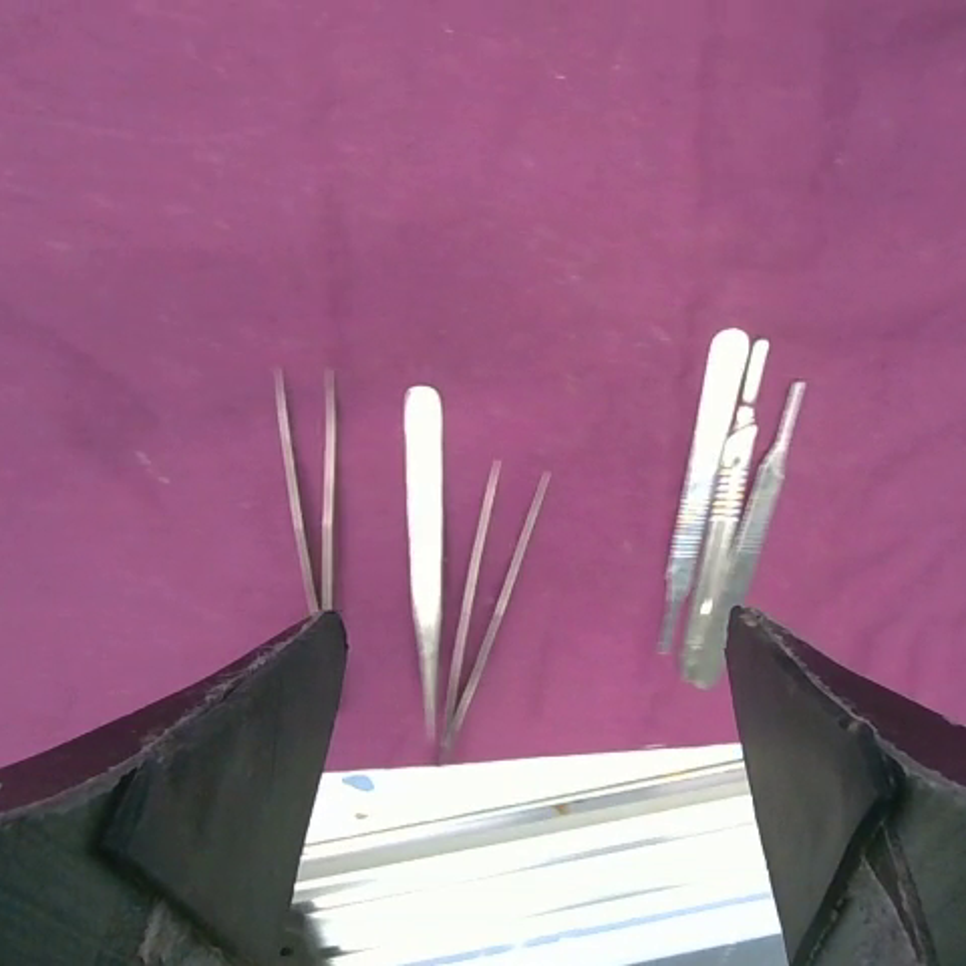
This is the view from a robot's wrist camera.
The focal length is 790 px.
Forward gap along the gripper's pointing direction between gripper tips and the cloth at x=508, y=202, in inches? About 5.5 in.
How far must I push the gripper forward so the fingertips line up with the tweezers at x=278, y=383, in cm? About 10.9 cm.
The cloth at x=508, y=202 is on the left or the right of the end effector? Left.
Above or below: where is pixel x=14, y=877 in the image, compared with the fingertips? Below.
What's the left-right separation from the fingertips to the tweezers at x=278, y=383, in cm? Left: 8.6 cm.
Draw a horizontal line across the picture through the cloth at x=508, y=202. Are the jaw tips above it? No.
